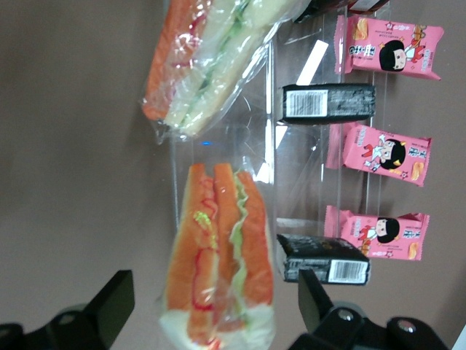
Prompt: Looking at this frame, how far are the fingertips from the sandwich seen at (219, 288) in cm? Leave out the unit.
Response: 3.9

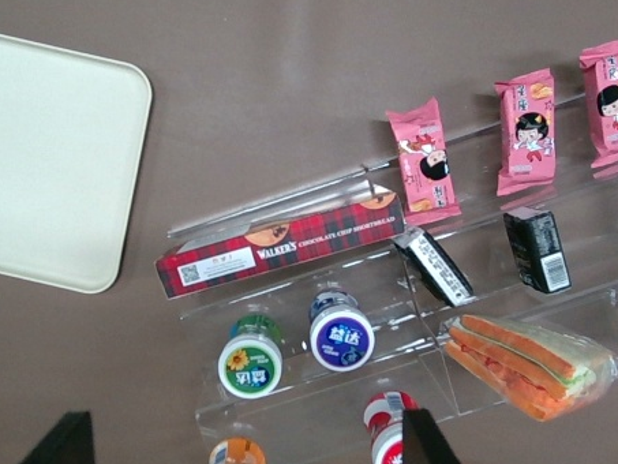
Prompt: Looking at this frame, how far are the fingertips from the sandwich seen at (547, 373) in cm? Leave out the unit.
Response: 29.8

